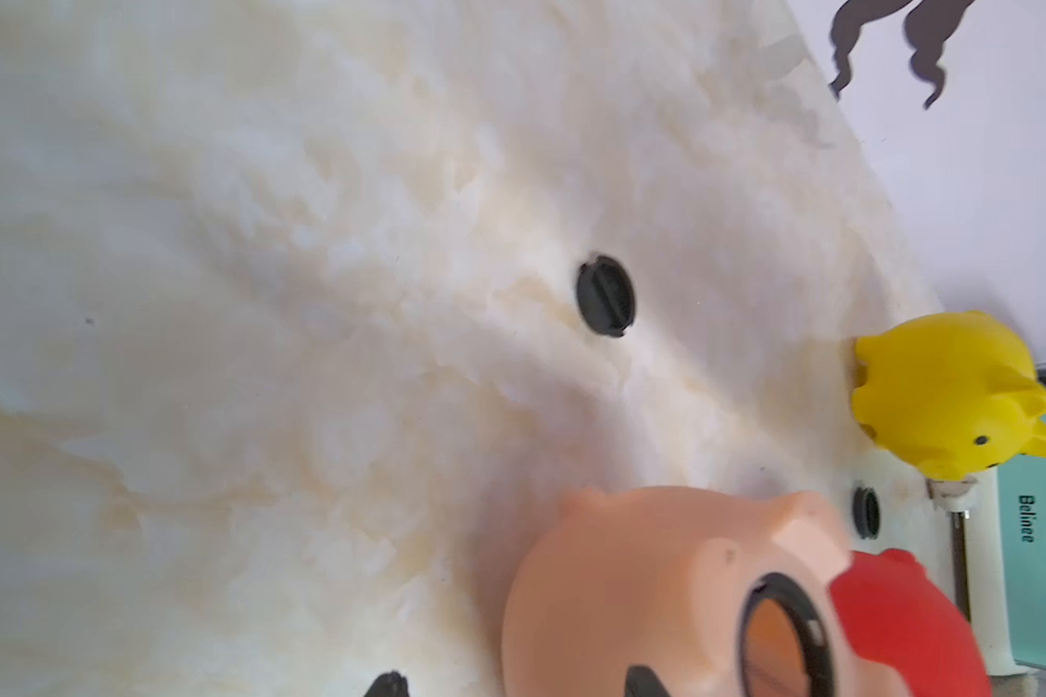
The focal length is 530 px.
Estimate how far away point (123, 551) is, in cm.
12.8
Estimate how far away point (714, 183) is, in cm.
31.9
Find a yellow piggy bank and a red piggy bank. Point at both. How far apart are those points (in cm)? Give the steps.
Yellow piggy bank: pixel (945, 395), depth ≈ 36.6 cm
Red piggy bank: pixel (913, 645), depth ≈ 21.4 cm
Offset across the image ≈ 16.8 cm
Depth offset = 36.6 − 21.4 = 15.2 cm
Distance = √(offset across the image² + depth offset²) = √(16.8² + 15.2²) = 22.7 cm
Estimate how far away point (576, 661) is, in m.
0.13
